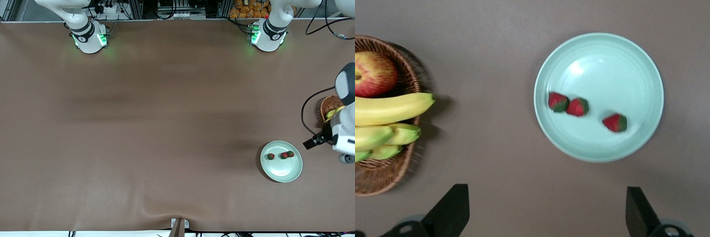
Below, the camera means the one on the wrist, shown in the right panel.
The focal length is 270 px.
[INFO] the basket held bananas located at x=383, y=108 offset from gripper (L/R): Left 25.9 centimetres.
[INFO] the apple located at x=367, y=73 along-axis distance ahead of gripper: 24.0 centimetres.
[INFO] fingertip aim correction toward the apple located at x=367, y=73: Left 28.4 centimetres, up 8.2 centimetres.
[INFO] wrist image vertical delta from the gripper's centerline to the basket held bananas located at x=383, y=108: Up 2.8 centimetres.
